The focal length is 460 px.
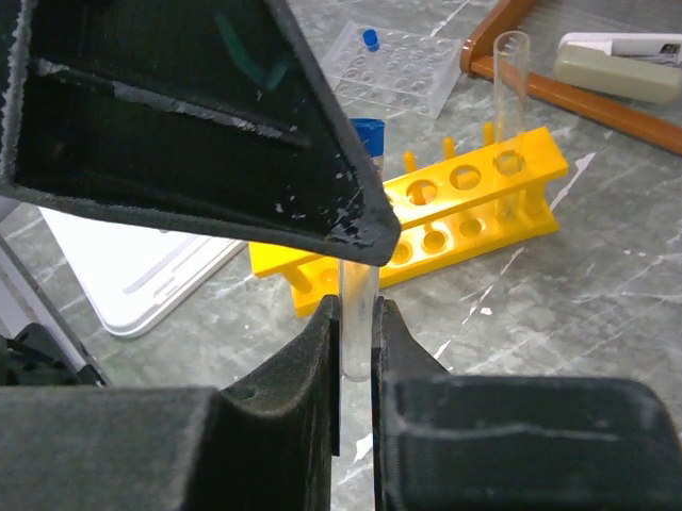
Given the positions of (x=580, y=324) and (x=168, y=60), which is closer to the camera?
(x=168, y=60)

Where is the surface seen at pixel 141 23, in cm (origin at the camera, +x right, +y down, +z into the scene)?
(-3.7, -4.3, 8.9)

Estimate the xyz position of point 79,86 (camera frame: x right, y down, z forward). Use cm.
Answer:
(-4.7, -3.1, 8.8)

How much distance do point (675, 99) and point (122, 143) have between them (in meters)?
0.466

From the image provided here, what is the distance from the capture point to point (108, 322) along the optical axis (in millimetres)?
451

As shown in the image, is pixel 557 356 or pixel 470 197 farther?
pixel 557 356

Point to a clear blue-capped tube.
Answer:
(358, 279)

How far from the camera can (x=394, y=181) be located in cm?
33.1

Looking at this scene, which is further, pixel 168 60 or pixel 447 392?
pixel 168 60

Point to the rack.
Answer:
[455,213]

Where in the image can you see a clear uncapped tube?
[508, 96]

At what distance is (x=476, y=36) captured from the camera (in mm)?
434

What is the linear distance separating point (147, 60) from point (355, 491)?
326mm

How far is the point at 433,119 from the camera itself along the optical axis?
458mm

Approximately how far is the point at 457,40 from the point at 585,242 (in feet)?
0.884

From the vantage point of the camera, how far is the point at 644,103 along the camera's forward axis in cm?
39.0

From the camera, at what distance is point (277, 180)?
10.5 cm

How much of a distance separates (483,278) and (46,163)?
0.335 meters

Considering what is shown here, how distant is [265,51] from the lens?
9.4cm

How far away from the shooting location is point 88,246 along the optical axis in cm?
50.2

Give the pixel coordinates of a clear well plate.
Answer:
[391,69]
